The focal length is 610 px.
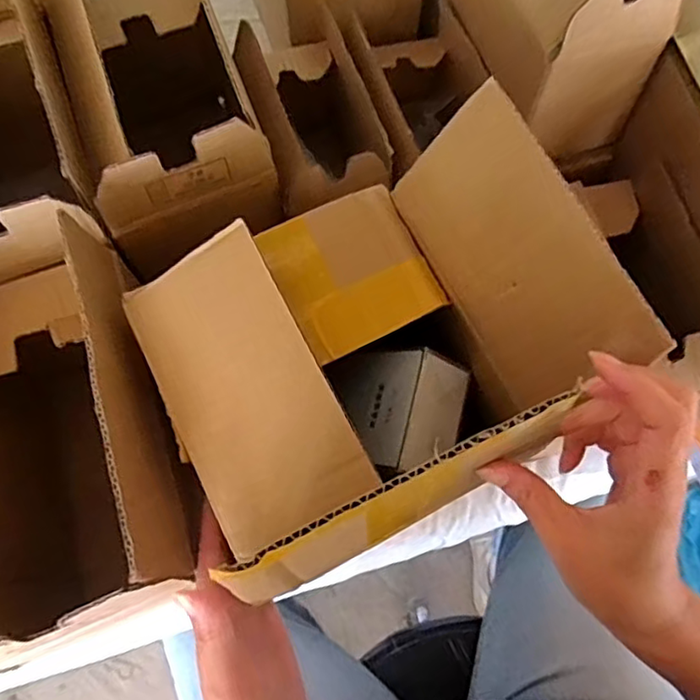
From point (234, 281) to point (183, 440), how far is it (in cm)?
9.3

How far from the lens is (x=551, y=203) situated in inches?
12.14

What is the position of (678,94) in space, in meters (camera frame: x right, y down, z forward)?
(0.226, -0.176, 0.423)

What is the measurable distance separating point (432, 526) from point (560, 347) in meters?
0.26

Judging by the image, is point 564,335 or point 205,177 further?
point 205,177

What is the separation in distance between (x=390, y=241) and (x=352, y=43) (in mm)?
221

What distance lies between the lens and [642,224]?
1.614 ft

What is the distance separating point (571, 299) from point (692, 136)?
7.78 inches

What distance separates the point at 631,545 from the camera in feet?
0.91

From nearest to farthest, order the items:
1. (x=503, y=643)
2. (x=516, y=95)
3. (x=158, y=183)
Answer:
1. (x=158, y=183)
2. (x=516, y=95)
3. (x=503, y=643)

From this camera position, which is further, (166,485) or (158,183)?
(158,183)

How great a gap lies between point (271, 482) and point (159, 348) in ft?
0.34

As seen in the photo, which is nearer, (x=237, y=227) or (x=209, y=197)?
(x=237, y=227)

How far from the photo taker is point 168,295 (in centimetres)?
35.0

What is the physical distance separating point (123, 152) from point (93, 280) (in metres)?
0.09

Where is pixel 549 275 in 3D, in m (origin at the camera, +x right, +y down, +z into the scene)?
(0.105, -0.039, 0.320)

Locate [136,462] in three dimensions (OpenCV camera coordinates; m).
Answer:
(-0.119, 0.063, 0.341)

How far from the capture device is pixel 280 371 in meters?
0.32

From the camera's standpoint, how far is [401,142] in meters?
0.47

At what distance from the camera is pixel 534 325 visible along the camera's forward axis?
33.5cm

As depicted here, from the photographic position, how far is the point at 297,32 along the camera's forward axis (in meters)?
0.58

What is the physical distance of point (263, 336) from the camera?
32.5 centimetres

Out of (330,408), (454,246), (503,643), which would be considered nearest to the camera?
(330,408)
